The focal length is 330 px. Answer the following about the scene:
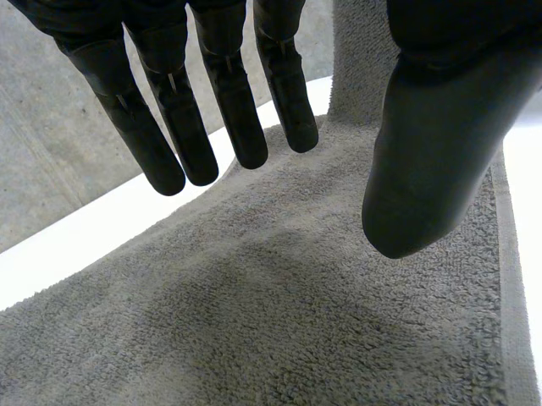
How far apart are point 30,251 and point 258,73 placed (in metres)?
0.630

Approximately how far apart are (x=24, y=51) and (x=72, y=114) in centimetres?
11.6

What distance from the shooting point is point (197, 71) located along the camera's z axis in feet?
2.432

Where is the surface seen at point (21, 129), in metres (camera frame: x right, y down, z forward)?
(-0.423, -0.129, 0.557)

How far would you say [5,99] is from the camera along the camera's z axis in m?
0.540

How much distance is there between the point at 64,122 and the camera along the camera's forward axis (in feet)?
1.952

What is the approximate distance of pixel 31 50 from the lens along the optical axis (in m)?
0.554

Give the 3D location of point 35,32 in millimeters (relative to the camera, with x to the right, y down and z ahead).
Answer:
(-397, -293, 555)

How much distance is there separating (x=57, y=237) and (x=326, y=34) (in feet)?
2.900

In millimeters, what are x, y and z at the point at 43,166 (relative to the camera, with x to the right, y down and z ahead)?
(-403, -70, 583)

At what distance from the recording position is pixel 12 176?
557mm

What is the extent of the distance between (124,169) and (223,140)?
20.9cm

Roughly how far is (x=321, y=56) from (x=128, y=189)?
686 millimetres

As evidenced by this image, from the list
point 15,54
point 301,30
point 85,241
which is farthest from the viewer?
point 301,30

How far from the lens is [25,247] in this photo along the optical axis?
1.761ft

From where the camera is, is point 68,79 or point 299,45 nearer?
point 68,79

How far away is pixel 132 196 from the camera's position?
1.839 ft

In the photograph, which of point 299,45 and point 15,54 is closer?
point 15,54

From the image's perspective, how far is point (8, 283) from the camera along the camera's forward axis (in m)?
0.427

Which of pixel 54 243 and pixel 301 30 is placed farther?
pixel 301 30

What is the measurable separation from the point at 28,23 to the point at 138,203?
1.184 feet

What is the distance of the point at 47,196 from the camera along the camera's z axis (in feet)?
1.944

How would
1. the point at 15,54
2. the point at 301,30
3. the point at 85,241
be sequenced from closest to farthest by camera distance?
the point at 85,241 < the point at 15,54 < the point at 301,30
